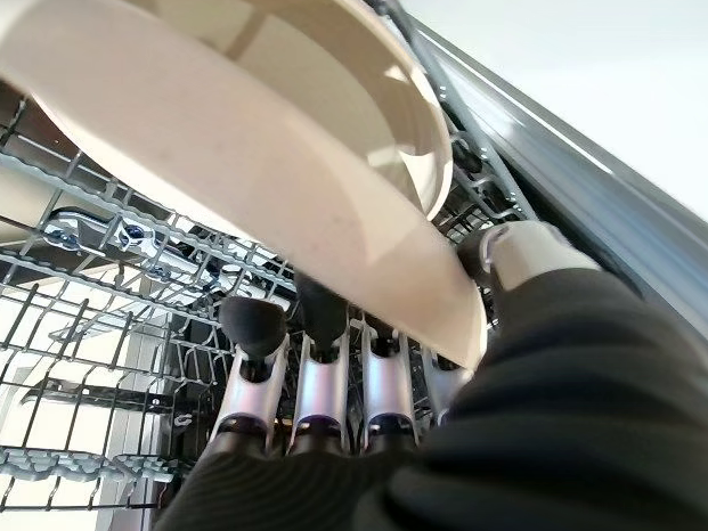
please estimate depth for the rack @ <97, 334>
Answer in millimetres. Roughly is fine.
364

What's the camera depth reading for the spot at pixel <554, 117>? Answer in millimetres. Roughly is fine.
235

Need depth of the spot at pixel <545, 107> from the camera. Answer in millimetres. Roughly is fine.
242

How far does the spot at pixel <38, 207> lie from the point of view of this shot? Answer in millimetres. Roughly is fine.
244

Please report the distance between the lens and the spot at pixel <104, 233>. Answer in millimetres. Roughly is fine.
271

